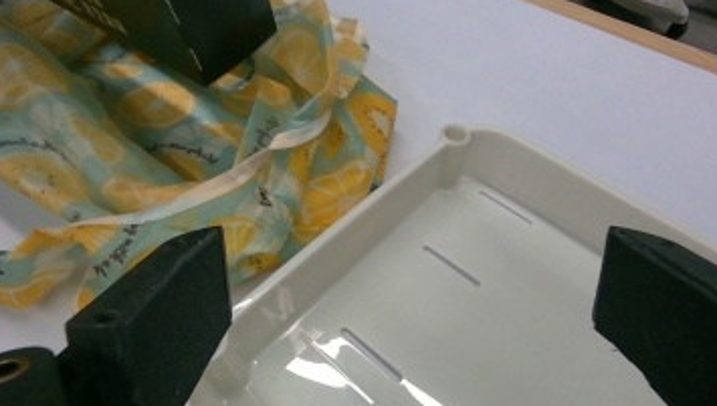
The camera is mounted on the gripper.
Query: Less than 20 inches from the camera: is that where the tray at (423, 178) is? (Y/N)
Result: Y.
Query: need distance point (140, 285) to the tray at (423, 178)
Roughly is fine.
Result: About 7 inches.
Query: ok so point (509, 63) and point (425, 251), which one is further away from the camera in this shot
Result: Point (509, 63).
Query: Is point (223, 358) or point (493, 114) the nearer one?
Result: Point (223, 358).
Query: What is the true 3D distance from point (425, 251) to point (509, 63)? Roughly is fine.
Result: About 8 inches.
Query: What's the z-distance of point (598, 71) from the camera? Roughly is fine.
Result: About 13 inches.
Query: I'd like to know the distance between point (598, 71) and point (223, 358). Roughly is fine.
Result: About 13 inches.
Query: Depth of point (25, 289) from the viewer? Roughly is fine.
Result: About 7 inches.
